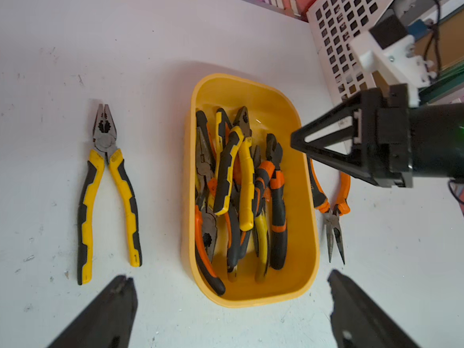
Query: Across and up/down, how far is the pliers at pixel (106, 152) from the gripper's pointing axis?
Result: 13.5 cm left, 5.3 cm down.
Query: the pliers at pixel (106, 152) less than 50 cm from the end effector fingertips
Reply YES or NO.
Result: YES.
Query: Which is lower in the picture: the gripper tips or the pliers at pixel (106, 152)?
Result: The gripper tips.
